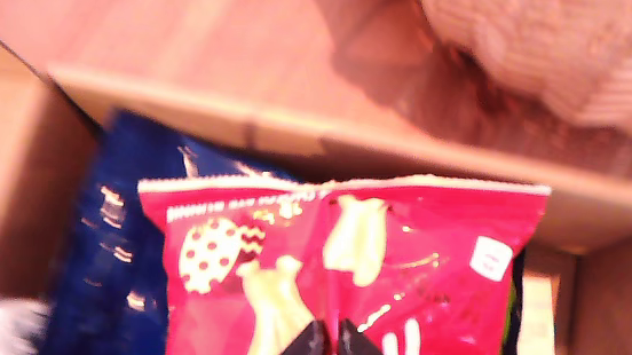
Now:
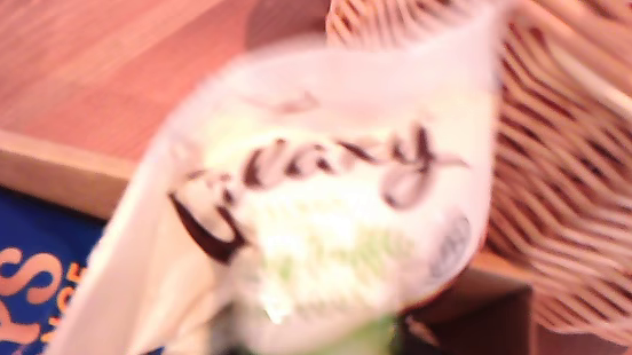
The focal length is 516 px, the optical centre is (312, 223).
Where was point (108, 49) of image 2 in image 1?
[193, 16]
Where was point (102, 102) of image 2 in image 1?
[204, 61]
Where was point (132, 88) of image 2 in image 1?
[223, 42]
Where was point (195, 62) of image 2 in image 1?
[266, 3]
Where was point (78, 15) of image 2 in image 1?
out of view
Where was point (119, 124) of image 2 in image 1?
[224, 75]
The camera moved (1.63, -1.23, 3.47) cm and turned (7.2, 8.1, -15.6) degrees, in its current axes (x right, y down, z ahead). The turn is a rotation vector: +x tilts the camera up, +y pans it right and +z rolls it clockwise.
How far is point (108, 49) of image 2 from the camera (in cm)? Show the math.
In image 1: (193, 16)
Lens distortion: small
Without the rotation = (193, 16) rotated by (-7.2, -8.1, 15.6) degrees = (173, 48)
Disparity in x = 173 − 108 = 65 px
Pixels from centre = 173 − 312 = -139 px
Depth = (focal length × move right − pixels from centre × move ahead) ÷ disparity = (516 × 1.63 − (-139) × 3.47) ÷ 65 = (841.08 − (-482.33)) ÷ 65 = 1323.41 ÷ 65 = 20.4 cm
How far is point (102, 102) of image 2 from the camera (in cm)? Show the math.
In image 1: (204, 61)
Lens distortion: small
Without the rotation = (204, 61) rotated by (-7.2, -8.1, 15.6) degrees = (171, 92)
Disparity in x = 171 − 102 = 69 px
Pixels from centre = 171 − 312 = -141 px
Depth = (focal length × move right − pixels from centre × move ahead) ÷ disparity = (516 × 1.63 − (-141) × 3.47) ÷ 69 = (841.08 − (-489.27)) ÷ 69 = 1330.35 ÷ 69 = 19.3 cm
